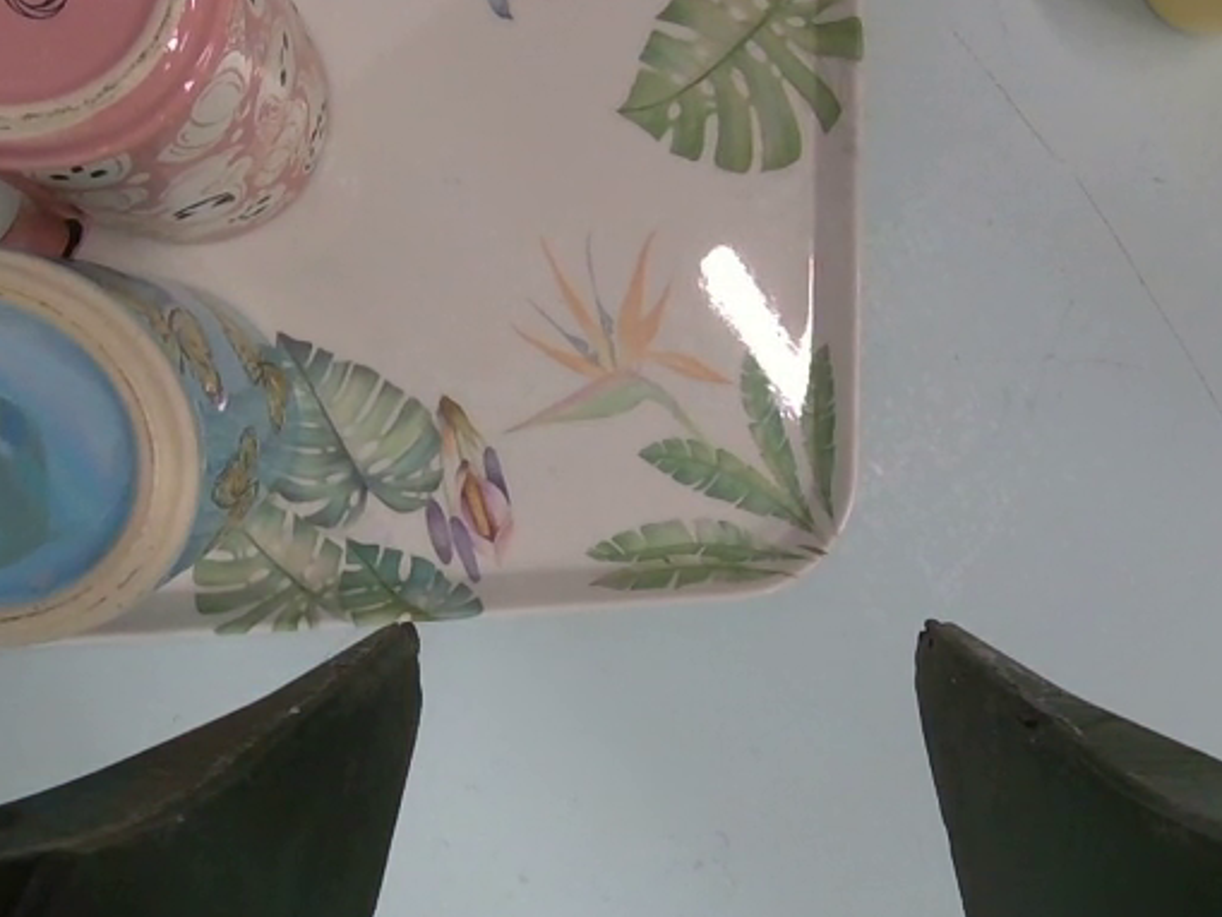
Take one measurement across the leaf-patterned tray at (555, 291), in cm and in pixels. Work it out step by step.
True size ≈ 21.2 cm
Edge pixels: (217, 290), (853, 290)
Apparent size = 853 - 217 = 636 px
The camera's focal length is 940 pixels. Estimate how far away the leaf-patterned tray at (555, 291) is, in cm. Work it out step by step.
Distance from the camera = focal length * true size / apparent size = 940 * 21.2 / 636 = 31.3 cm
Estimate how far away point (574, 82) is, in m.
0.308
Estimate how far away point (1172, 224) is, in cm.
36.5
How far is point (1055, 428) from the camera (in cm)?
36.9
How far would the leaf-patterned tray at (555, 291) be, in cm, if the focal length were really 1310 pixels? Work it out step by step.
Distance from the camera = focal length * true size / apparent size = 1310 * 21.2 / 636 = 43.7 cm
